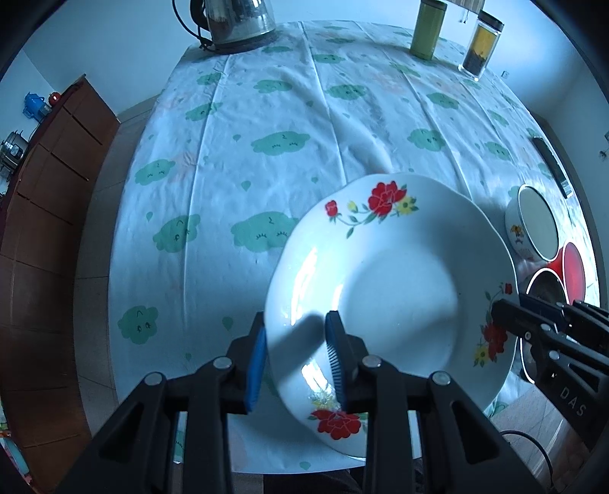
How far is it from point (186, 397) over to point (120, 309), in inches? 9.7
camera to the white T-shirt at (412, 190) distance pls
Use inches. Not in frame.
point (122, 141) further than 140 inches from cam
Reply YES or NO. NO.
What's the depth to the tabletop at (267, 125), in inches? 11.1
